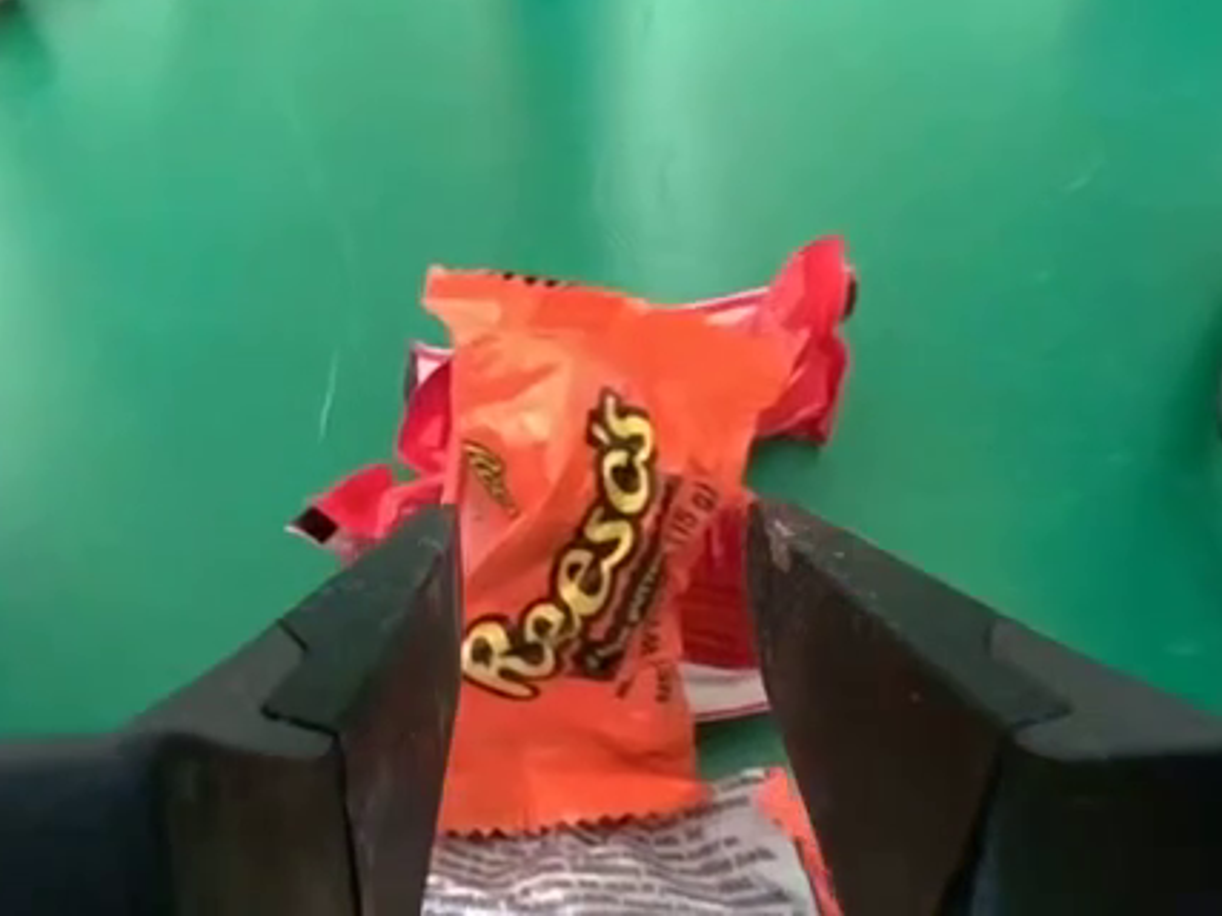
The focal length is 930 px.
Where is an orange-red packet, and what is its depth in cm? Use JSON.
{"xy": [611, 390], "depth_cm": 11.9}
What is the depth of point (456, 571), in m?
0.095
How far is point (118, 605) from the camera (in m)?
0.162
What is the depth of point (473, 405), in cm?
12.2
